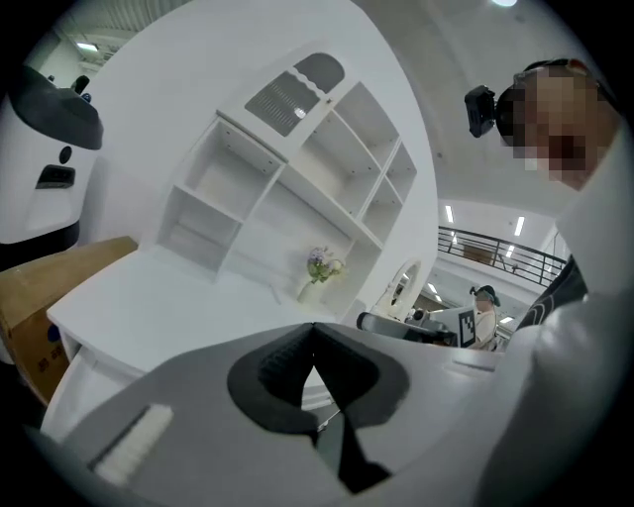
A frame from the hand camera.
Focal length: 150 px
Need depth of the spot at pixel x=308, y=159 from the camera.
I'd estimate 73.4 cm.
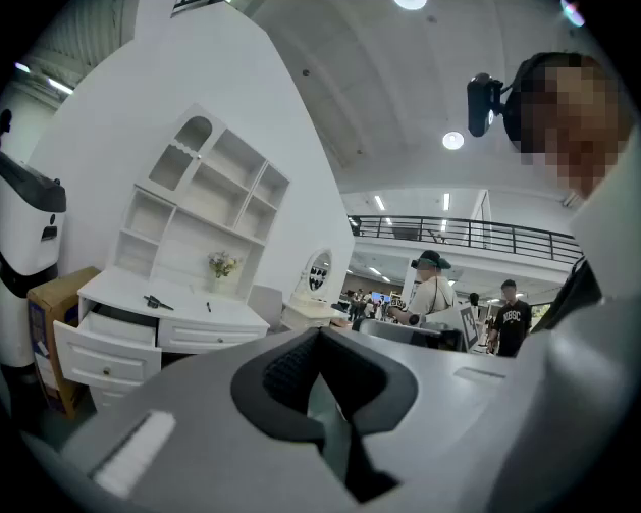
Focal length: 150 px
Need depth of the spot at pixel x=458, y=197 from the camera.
I'd estimate 375.8 cm.
